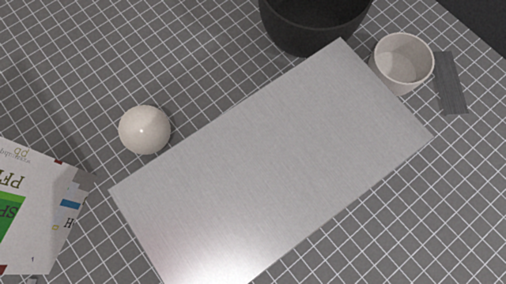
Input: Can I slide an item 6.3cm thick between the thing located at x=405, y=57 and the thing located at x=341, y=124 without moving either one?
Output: no
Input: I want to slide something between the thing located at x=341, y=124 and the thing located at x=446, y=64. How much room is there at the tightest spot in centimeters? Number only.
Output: 7.1
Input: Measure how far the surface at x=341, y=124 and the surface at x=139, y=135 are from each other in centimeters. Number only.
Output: 15.6
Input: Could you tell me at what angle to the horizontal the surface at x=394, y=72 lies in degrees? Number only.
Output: 0
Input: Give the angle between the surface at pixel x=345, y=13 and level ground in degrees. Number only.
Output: 67
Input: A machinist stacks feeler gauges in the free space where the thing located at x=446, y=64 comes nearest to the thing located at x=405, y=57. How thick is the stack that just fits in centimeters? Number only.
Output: 1.7
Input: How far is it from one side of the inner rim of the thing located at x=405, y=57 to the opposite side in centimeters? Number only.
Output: 5.1
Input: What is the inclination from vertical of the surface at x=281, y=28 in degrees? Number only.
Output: 2
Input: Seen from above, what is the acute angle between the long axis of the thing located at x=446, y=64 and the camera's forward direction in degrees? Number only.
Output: 4
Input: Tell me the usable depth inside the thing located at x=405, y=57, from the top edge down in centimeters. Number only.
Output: 2.7
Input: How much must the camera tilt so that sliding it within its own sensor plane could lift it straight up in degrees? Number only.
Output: 73
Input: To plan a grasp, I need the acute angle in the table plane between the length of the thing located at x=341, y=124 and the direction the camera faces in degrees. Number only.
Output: 53
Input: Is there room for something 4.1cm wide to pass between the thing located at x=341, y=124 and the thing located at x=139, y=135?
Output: no
